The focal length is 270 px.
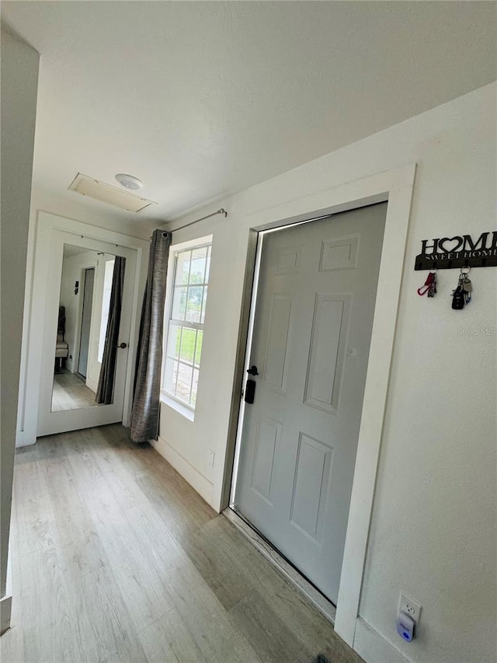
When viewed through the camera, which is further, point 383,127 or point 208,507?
point 208,507

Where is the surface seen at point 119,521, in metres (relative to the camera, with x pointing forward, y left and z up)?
(1.70, 0.81, -1.21)

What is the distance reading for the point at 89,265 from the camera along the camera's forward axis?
105 inches

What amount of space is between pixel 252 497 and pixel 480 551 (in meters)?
1.23

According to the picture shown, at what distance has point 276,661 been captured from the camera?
3.57ft

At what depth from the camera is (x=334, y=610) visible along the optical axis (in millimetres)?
1296

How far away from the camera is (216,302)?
6.70 ft

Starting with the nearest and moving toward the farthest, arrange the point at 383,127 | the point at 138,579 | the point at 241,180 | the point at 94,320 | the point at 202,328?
the point at 383,127, the point at 138,579, the point at 241,180, the point at 202,328, the point at 94,320

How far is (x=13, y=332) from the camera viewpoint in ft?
3.20

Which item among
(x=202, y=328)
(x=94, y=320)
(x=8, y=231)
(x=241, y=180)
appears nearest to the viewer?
(x=8, y=231)

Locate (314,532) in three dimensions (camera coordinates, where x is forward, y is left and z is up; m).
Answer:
(1.42, -0.35, -1.07)

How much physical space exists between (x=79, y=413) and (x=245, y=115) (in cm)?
296

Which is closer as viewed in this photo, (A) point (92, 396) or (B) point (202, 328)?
(B) point (202, 328)

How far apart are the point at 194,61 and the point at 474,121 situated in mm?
985

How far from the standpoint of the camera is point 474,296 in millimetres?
900

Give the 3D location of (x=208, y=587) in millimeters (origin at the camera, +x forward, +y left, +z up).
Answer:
(1352, 202, -1288)

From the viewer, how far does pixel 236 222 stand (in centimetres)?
188

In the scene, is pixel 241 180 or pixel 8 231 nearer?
pixel 8 231

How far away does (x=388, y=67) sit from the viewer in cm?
87

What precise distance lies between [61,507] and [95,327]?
1.59 metres

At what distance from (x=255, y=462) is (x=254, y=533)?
1.41 feet

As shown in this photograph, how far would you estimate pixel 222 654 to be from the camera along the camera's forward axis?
109cm

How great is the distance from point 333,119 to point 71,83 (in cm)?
107
